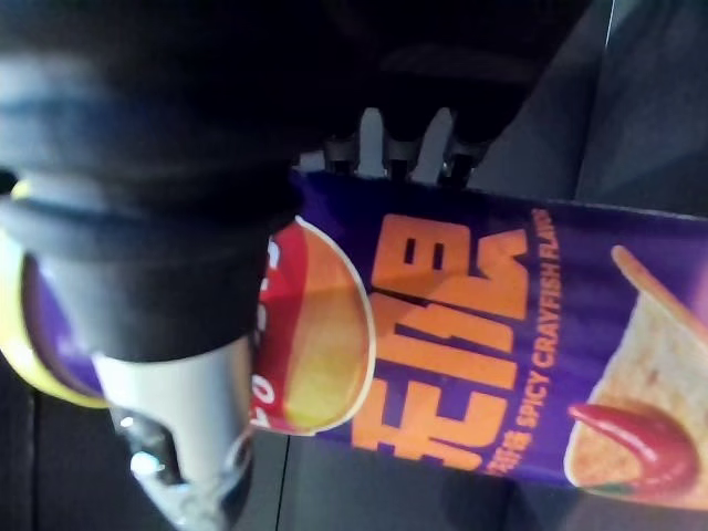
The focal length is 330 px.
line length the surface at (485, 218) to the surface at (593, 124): 239 millimetres
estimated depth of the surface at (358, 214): 83 millimetres
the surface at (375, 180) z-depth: 88 millimetres
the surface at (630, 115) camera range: 210 millimetres
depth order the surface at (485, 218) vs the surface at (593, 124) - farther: The surface at (593, 124)
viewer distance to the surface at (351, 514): 304 millimetres
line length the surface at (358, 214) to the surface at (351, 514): 319 millimetres
